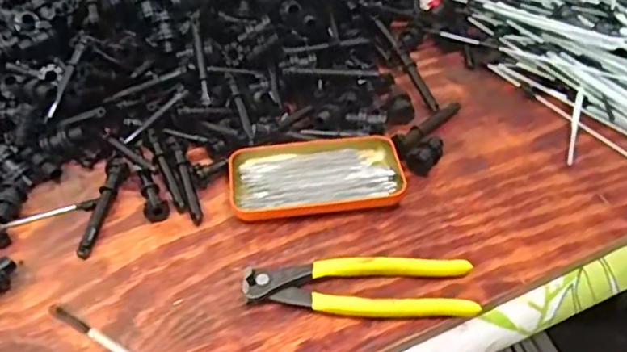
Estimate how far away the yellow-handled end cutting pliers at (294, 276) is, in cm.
44.7
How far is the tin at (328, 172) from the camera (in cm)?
53.0
